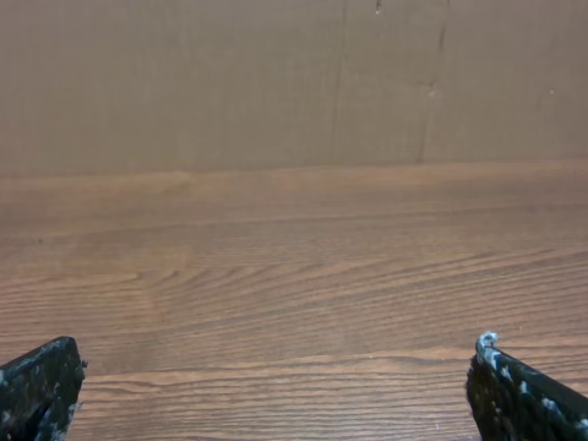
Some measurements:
Query: What's the camera depth reading for the brown cardboard wall located at (254, 74)?
A: 549 mm B: 856 mm
Result: A
Query: I want to know how far the point at (251, 112) is from the camera.
A: 1066 mm B: 308 mm C: 165 mm D: 573 mm
Result: D
Query: Give me the direct distance from the point at (500, 153) to the brown cardboard wall located at (254, 74).
A: 733 mm B: 423 mm C: 1269 mm D: 2196 mm
Result: B
Query: Tell me whether the point at (500, 153) is closer to the camera than the point at (572, 230).
A: No B: Yes
Result: A
Query: What's the depth of the point at (289, 113) in this frame?
A: 582 mm B: 319 mm C: 1064 mm
Result: A
Query: Compute the depth of the point at (365, 369) in camera coordinates.
A: 141 mm B: 32 mm C: 67 mm D: 296 mm
Result: D
Query: How far is the point at (577, 66) from where the picture was taken?
A: 883 mm B: 612 mm
Result: B
